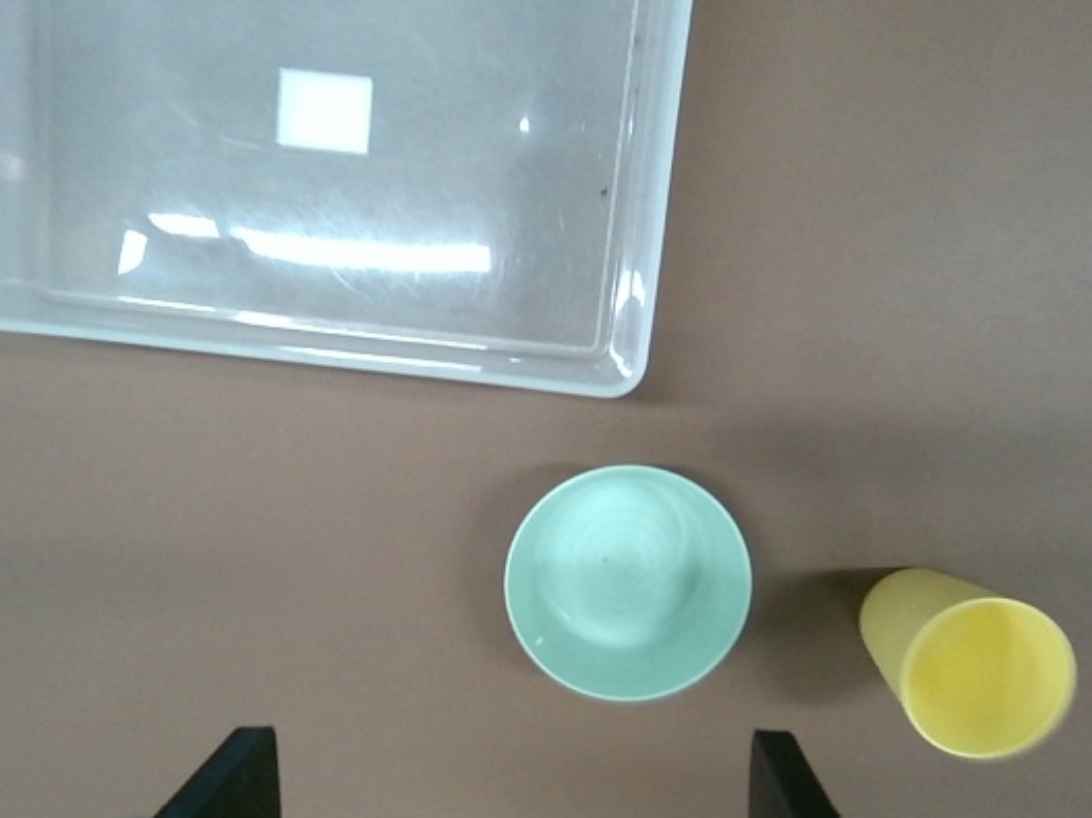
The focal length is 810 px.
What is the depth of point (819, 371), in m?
0.415
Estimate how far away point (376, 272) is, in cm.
40.6
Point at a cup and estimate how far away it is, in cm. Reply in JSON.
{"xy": [972, 663], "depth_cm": 40.2}
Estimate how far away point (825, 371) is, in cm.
41.5
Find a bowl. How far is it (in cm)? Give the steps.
Pixel: (628, 585)
Edges: (504, 583), (753, 583)
Span in pixels = 753 - 504 = 249 px
True span ≈ 12.5 cm
Depth = focal length * true span / span in pixels = 810 * 12.5 / 249 = 40.7 cm
